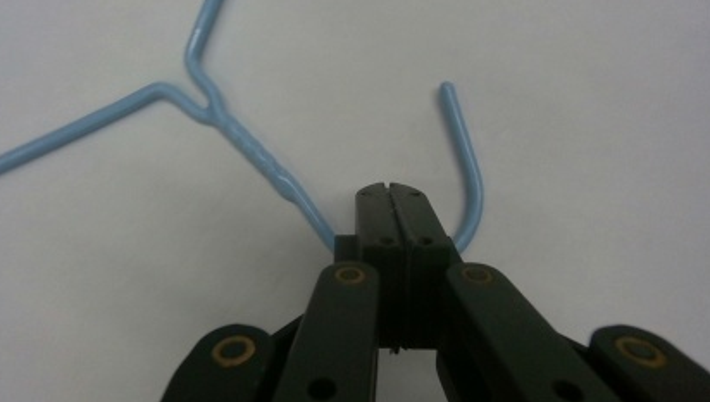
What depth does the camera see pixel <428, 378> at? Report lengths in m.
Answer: 0.138 m, roughly.
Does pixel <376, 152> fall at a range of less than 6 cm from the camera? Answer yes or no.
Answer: No.
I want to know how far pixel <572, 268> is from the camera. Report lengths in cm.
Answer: It's roughly 14.4 cm from the lens.
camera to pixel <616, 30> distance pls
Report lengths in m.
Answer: Maybe 0.148 m.
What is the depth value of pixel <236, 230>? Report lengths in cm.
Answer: 14.3 cm.
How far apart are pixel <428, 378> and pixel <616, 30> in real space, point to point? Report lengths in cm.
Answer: Approximately 15.4 cm.
